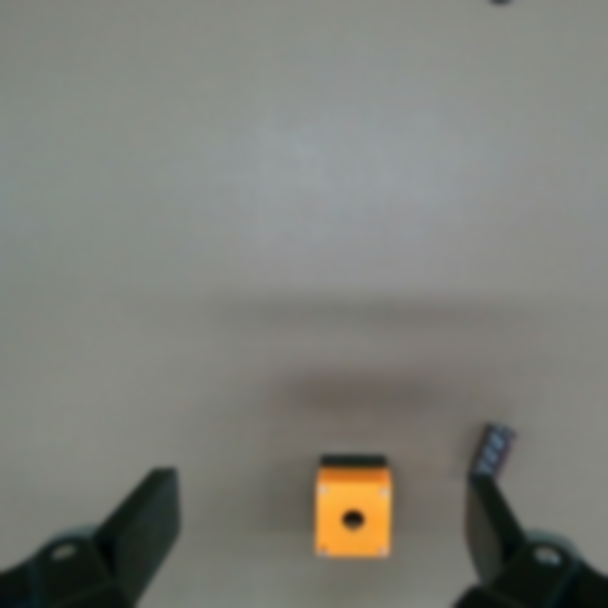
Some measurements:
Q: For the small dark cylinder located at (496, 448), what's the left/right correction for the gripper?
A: Right 6.2 inches
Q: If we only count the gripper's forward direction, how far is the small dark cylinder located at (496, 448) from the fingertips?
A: 12.9 inches
